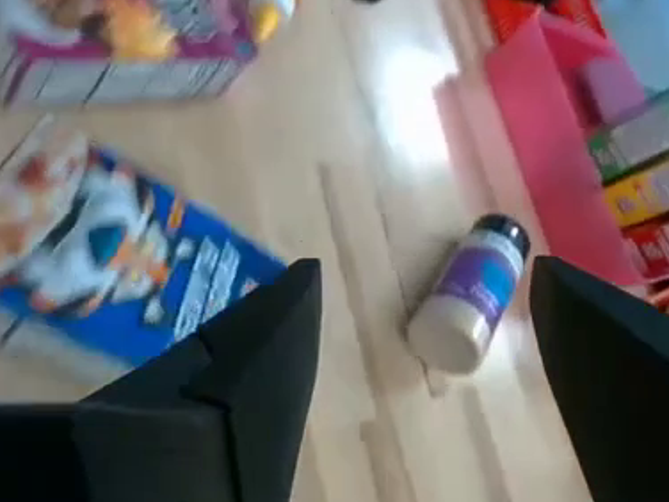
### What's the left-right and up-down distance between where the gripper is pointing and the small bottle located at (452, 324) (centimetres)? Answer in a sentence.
Move 2.7 cm right and 13.1 cm down to align with the small bottle located at (452, 324).

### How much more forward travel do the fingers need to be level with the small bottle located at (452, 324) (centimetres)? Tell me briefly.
Around 18.5 cm forward.

